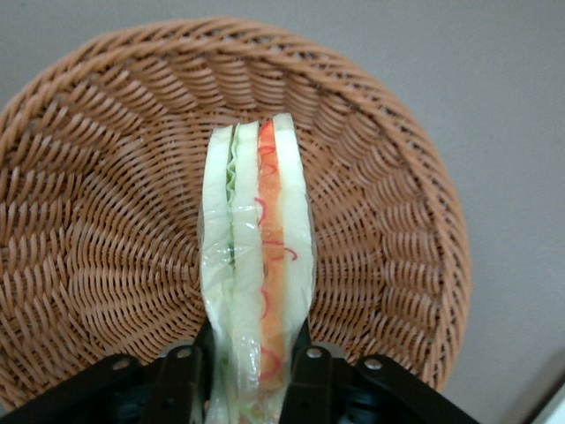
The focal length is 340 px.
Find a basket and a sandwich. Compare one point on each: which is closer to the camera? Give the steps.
Basket: pixel (106, 221), depth ≈ 22.8 cm
Sandwich: pixel (256, 256), depth ≈ 14.0 cm
Depths: 14.0 < 22.8
Closer to the camera: sandwich
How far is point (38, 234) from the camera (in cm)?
21.8
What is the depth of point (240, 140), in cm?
16.0
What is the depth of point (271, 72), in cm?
18.3
